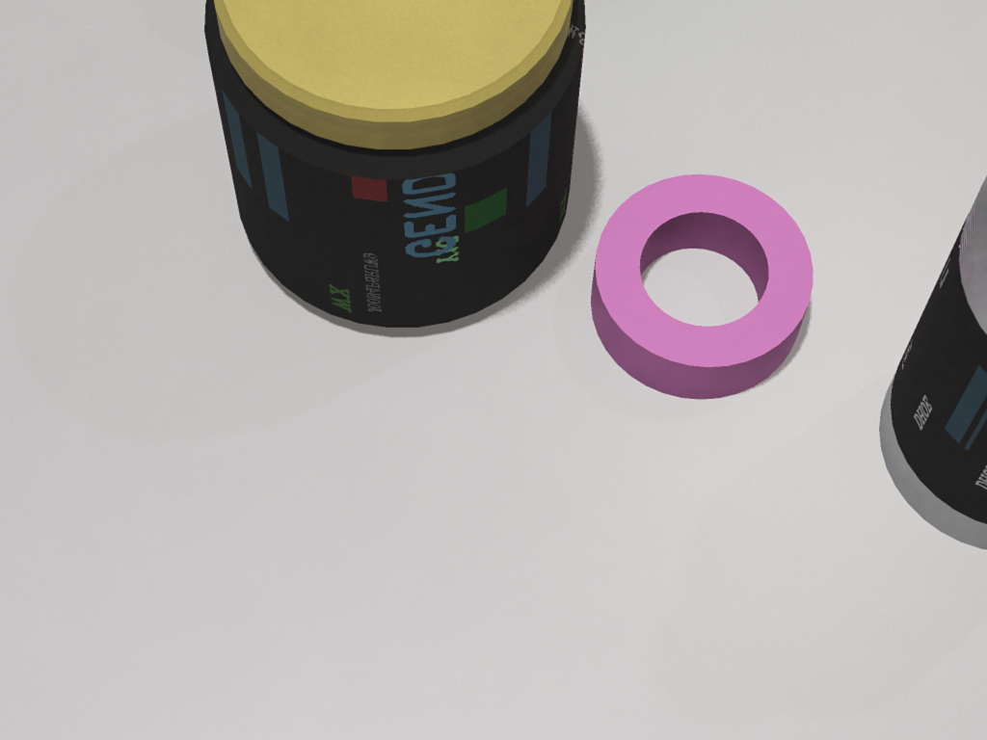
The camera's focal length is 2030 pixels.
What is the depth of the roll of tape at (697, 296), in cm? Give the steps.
Physical span: about 5.7 cm
Endpoints: (674, 395), (726, 177)
Span in the image = sqrt((726 - 674)^2 + (395 - 177)^2) = 224 px
Depth = focal length * physical span / span in the image = 2030 * 5.7 / 224 = 51.7 cm
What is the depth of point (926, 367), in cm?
45.4
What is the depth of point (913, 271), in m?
0.524
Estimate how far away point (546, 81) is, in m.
0.449
